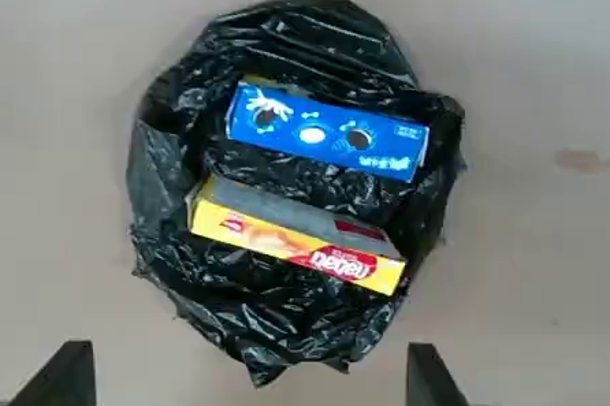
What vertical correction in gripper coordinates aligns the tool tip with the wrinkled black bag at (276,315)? 15 centimeters down
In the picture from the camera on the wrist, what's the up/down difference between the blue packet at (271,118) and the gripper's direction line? 6 centimeters up
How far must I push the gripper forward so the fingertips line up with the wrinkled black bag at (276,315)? 40 centimeters
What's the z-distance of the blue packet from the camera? 47 centimeters
